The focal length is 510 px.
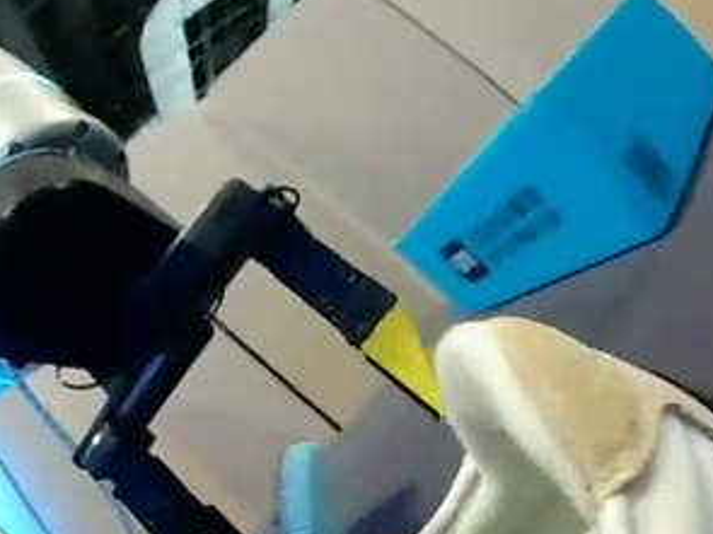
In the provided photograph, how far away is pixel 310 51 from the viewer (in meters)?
1.920

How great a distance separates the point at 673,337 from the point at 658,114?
9.20 inches

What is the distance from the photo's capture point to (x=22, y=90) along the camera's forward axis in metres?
0.212

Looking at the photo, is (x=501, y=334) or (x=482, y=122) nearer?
(x=501, y=334)

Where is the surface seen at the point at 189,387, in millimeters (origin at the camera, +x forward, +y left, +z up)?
(1540, 537, -377)

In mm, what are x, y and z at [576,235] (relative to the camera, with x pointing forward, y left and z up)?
(411, -188, 33)

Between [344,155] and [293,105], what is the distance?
289mm

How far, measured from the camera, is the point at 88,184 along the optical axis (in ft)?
0.450

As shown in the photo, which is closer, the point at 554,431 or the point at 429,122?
the point at 554,431

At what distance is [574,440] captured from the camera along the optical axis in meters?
0.072

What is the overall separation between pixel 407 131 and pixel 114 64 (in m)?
4.266

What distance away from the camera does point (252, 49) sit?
1.920m

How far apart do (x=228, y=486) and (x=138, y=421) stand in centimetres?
154.3

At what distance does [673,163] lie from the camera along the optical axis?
0.357 metres

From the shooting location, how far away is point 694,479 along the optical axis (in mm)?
65

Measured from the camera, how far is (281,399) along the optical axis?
1.547 metres

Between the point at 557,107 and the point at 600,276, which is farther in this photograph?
the point at 600,276
